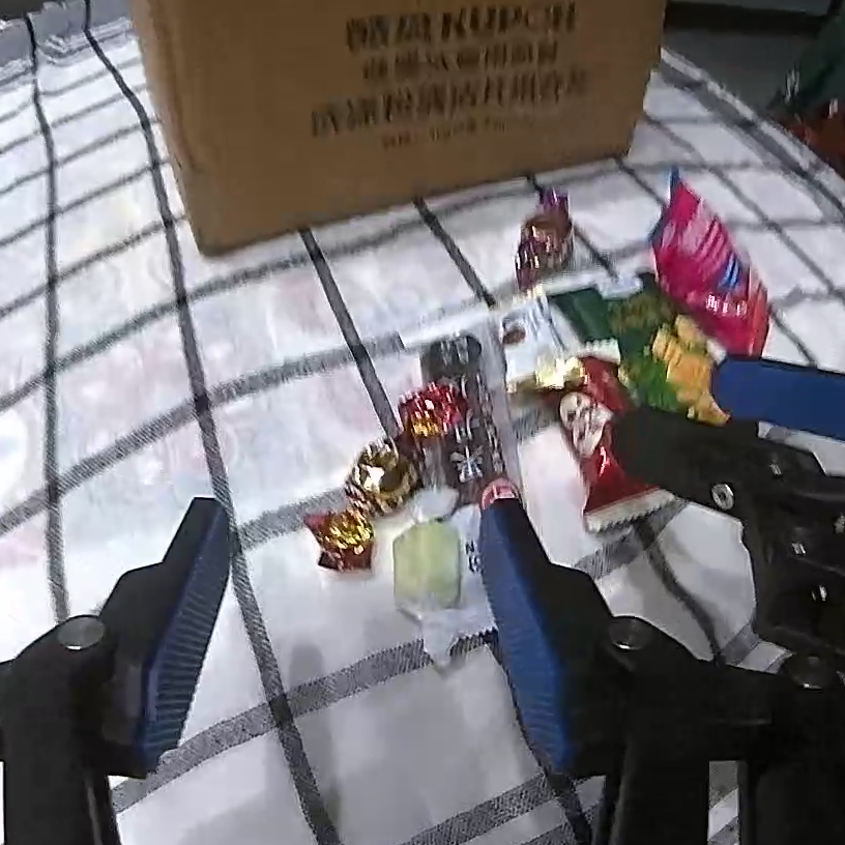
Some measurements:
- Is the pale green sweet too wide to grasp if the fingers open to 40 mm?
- no
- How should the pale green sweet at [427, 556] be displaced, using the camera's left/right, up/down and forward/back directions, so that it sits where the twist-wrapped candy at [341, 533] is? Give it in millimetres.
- left 24 mm, up 5 mm, forward 8 mm
